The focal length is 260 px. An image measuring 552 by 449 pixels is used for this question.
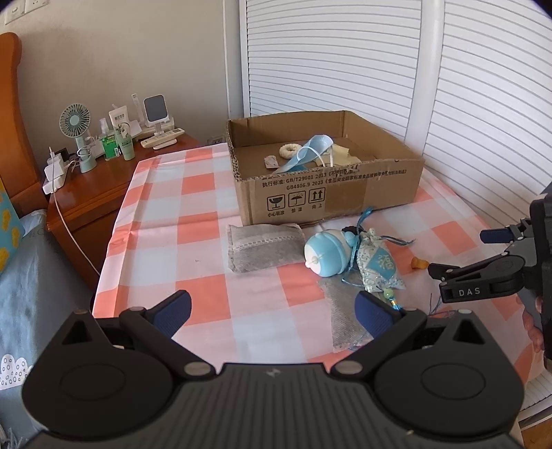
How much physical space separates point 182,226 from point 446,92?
0.54 m

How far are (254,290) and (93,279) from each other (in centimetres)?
58.7

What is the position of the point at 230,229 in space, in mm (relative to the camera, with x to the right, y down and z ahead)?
(-48, -3, 291)

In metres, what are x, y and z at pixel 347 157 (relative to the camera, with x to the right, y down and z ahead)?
(0.126, -0.126, 0.411)

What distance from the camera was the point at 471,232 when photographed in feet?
0.98

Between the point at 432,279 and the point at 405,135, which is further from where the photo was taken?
the point at 405,135

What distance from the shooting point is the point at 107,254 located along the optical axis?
0.29 metres

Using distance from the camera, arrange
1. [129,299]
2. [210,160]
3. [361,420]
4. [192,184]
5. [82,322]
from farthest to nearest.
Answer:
[210,160] > [192,184] > [129,299] > [82,322] > [361,420]

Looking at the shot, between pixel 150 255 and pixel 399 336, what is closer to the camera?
pixel 399 336

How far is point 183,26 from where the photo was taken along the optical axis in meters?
0.69

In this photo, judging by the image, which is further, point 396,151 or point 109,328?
point 396,151

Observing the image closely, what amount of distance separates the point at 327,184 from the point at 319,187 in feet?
0.03

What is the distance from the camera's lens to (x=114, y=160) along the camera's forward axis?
2.090ft

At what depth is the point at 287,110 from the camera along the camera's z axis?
2.723 ft

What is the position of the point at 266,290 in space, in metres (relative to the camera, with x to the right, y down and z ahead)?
(-0.007, 0.059, 0.253)

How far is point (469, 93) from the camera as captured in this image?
325 mm

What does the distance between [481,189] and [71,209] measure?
2.960ft

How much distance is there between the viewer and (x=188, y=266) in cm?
27.6

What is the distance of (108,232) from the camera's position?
21.94 inches

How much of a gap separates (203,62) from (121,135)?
0.49 m

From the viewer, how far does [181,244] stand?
11.88 inches

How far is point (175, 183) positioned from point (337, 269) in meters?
0.31

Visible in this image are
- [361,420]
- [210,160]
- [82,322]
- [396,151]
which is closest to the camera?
[361,420]
